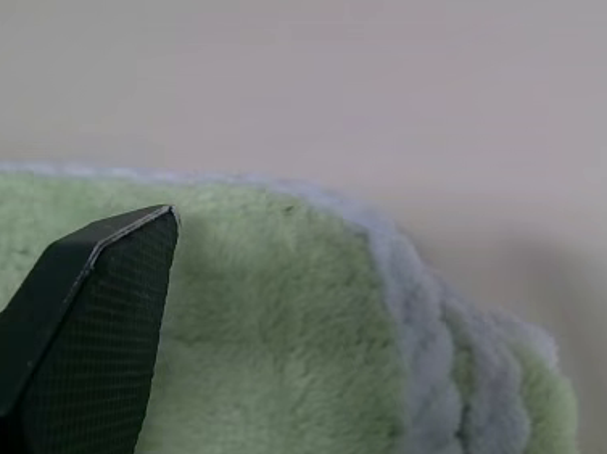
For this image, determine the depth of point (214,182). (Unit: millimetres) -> 114 mm
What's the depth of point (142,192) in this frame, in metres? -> 0.114 m
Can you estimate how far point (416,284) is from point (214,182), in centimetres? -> 4.0 cm
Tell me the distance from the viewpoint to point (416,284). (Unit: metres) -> 0.099 m
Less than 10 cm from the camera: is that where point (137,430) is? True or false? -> true
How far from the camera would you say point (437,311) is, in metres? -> 0.097 m
